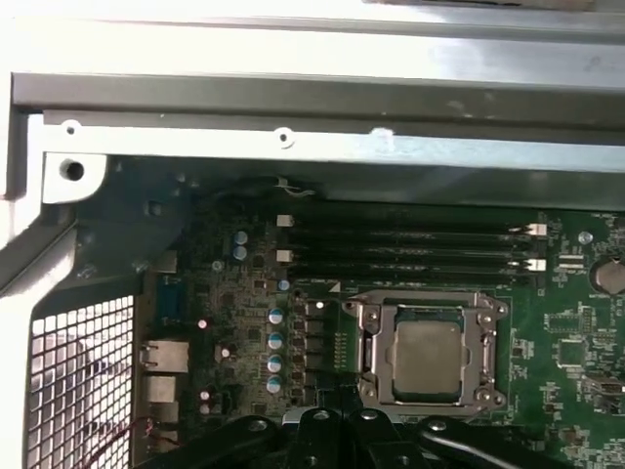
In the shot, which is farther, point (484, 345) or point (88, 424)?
point (484, 345)

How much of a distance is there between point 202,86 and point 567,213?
240mm

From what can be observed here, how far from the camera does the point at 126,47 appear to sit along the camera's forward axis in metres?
0.26

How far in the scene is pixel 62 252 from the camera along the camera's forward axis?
0.345 feet

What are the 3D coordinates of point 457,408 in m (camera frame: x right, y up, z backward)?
(0.088, -0.102, -0.230)

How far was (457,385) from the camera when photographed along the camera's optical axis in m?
0.23

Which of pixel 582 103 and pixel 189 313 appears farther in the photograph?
pixel 189 313

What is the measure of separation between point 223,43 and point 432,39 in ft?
0.47

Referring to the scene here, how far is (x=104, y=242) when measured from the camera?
0.415ft

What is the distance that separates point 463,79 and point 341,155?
221 millimetres

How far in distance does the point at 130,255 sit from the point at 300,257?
104 millimetres

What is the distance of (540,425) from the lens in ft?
0.78

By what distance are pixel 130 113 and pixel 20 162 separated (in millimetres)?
29

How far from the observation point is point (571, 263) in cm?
24.0

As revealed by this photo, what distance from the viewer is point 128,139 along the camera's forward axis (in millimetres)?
90

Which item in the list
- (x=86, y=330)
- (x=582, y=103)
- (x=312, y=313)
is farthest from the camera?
(x=312, y=313)

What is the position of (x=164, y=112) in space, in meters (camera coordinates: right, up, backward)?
(-0.034, 0.029, -0.090)

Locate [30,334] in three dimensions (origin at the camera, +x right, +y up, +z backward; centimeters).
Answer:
(-7.6, -2.6, -10.5)

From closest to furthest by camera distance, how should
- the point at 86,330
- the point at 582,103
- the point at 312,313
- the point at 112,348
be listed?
the point at 582,103 → the point at 86,330 → the point at 112,348 → the point at 312,313

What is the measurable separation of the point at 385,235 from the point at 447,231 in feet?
0.13

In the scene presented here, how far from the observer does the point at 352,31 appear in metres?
0.27

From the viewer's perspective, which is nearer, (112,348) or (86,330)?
(86,330)

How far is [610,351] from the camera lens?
0.24 m
